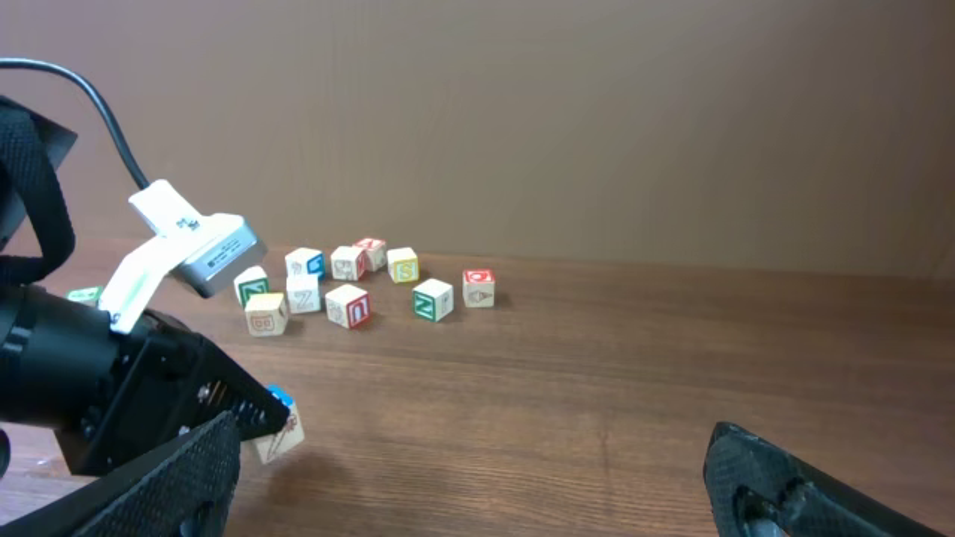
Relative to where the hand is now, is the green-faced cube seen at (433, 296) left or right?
Left
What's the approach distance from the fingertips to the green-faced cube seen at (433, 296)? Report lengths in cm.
Around 35.2cm
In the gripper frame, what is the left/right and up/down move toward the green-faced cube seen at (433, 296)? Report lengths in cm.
4.1cm left and 15.4cm down
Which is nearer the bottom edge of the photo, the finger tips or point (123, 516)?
Point (123, 516)
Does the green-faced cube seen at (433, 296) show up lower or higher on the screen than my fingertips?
Higher
